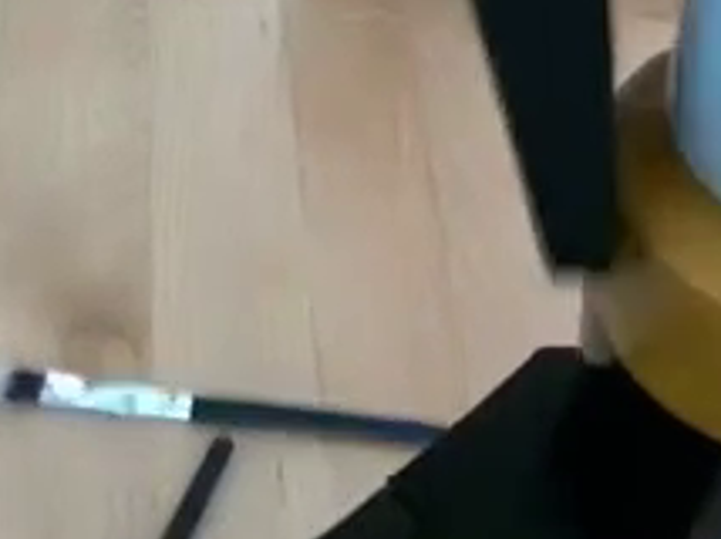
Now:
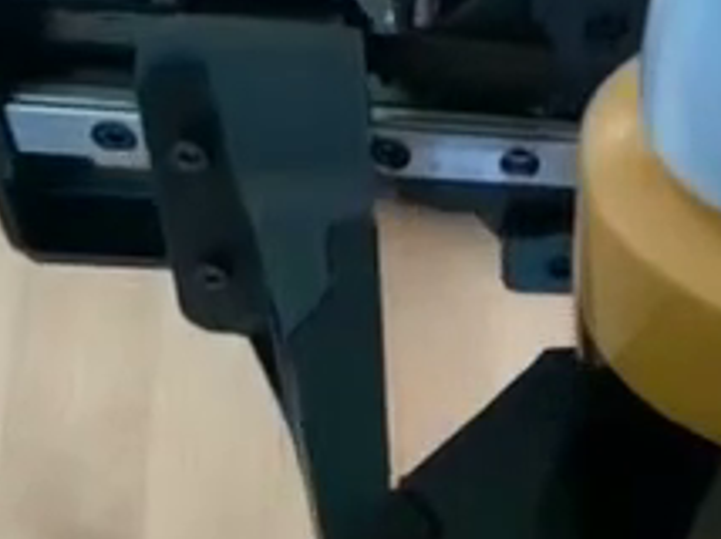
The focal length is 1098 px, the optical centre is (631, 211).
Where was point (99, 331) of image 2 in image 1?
[89, 72]
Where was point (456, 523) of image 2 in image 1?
on the gripper
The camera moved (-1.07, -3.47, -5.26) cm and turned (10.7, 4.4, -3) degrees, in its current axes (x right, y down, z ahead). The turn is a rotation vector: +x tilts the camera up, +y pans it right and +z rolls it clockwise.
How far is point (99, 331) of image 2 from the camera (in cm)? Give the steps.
Same point in image 1: (89, 72)
Lens distortion: small
With the camera's turn undone = (89, 72) rotated by (-10.7, -4.4, 3) degrees = (-12, 245)
Disparity in x = -12 − 99 = -111 px
Pixels from centre = -12 − 631 = -643 px
Depth = (focal length × move right − pixels from centre × move ahead) / disparity = (1098 × (-1.07) − (-643) × (-5.26)) / (-111) = (-1174.86 − 3382.18) / (-111) = -4557.04 / (-111) = 41.1 cm
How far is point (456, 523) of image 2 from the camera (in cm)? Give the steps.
Same point in image 1: it moves with the camera, so can't triangulate
Depth ≈ 7.0 cm
